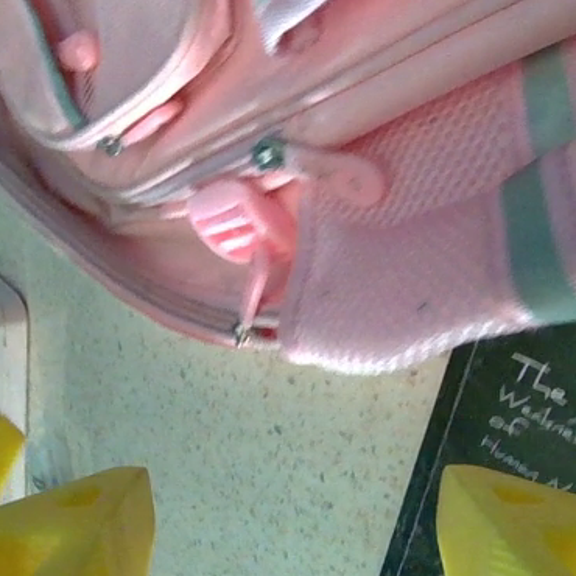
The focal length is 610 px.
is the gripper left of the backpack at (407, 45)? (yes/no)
Yes.
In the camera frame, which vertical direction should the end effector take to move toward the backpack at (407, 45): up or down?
up
